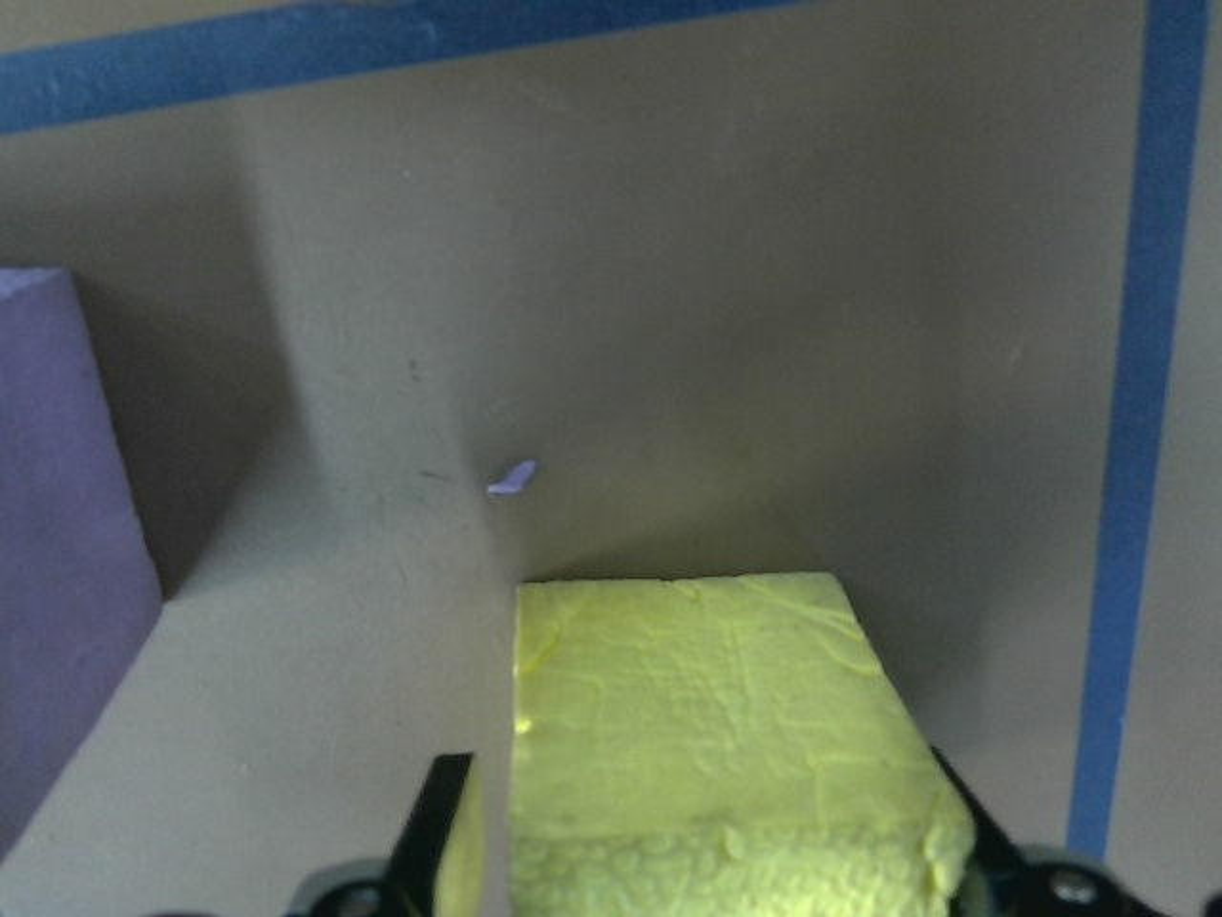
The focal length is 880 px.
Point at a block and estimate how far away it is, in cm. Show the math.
Position in the image: (718, 747)
Edges: (514, 745), (927, 745)
Size in the image = 927 - 514 = 413 px
Real size ≈ 5.7 cm
Depth = focal length * real size / size in the image = 880 * 5.7 / 413 = 12.1 cm
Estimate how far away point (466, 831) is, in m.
0.136
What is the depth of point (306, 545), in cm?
15.6
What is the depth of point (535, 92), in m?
0.130
